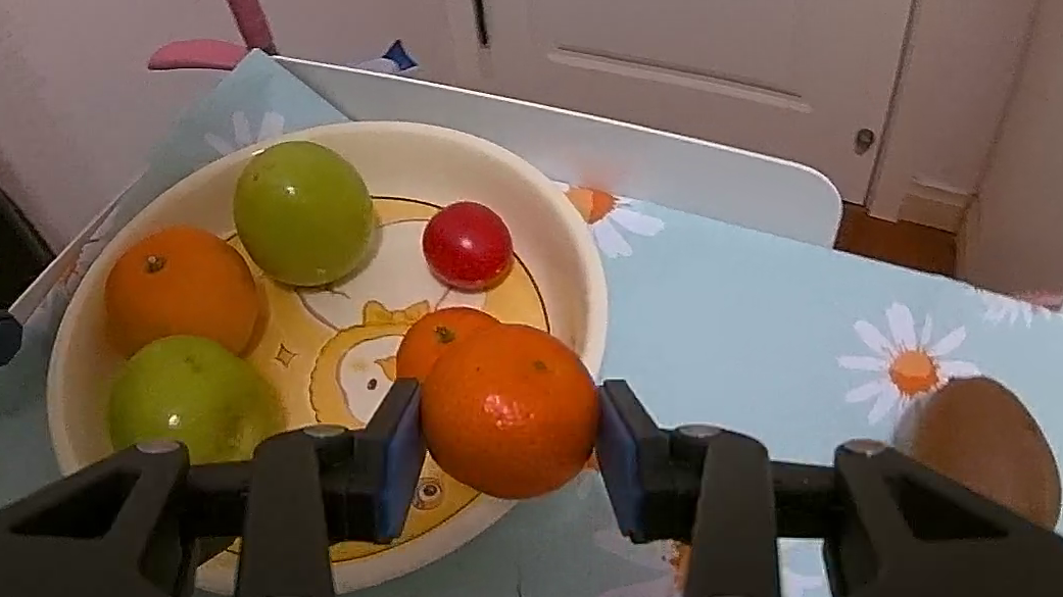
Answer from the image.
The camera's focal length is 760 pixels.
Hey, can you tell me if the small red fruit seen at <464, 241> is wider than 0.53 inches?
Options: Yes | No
Yes
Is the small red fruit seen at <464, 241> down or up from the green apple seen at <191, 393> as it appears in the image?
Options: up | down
up
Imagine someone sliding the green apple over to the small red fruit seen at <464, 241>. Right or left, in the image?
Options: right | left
right
